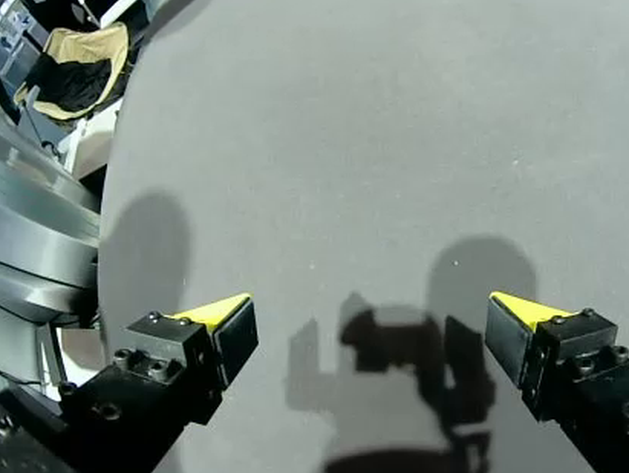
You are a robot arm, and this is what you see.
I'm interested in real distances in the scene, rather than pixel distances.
- What is the distance between the spot at pixel (242, 150) and the spot at pixel (136, 311), measured point to point?
- Approx. 187 millimetres
- What is the distance between the spot at pixel (467, 267) and the spot at pixel (620, 192), measured point to point?
- Approx. 143 millimetres
- What is the distance between the spot at pixel (498, 156) and the spot at pixel (369, 276), measured point to point?
- Approx. 129 millimetres
- At what distance from the camera does the spot at pixel (467, 267) appear?
- Approx. 198 millimetres
- Quick one: the spot at pixel (369, 276) or the spot at pixel (242, 150), which is farther out from the camera?
- The spot at pixel (242, 150)
- Tell me the distance from the viewpoint to the spot at pixel (498, 156).
- Approx. 206 millimetres
